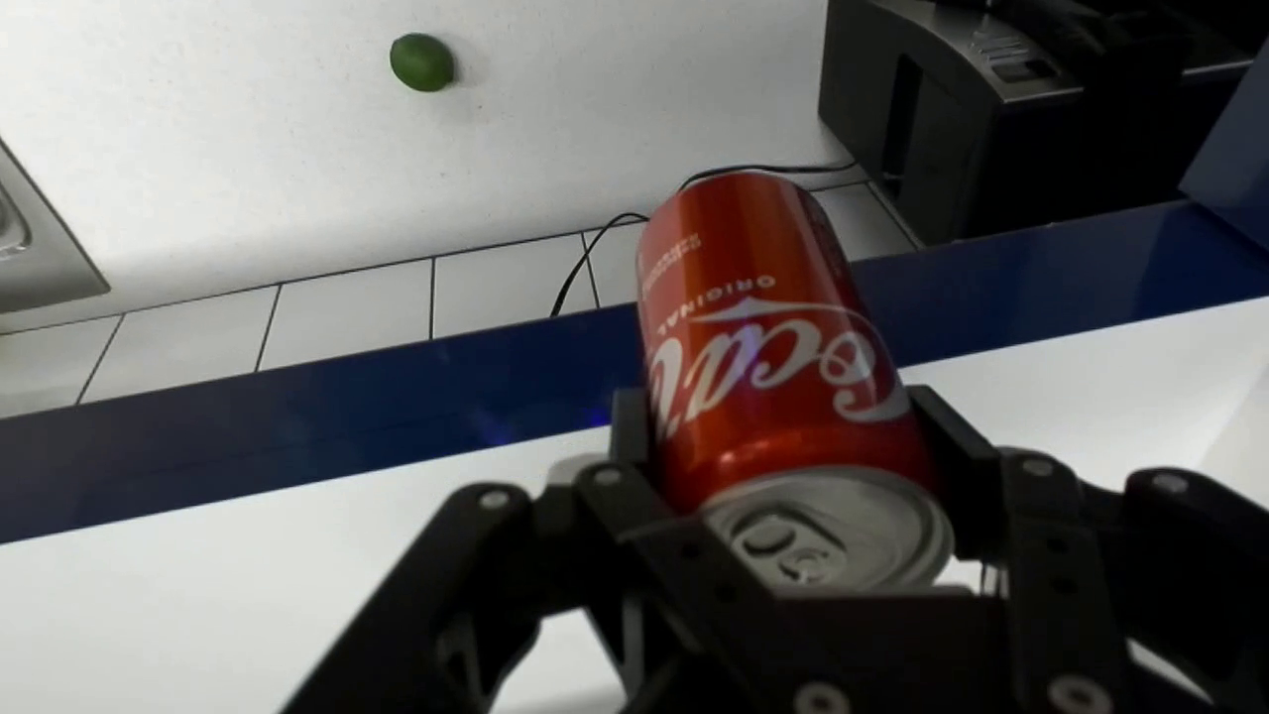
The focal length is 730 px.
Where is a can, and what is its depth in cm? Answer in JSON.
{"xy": [790, 447], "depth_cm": 12.4}
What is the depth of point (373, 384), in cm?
30.5
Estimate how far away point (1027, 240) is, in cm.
34.1
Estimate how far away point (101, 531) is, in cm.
26.8
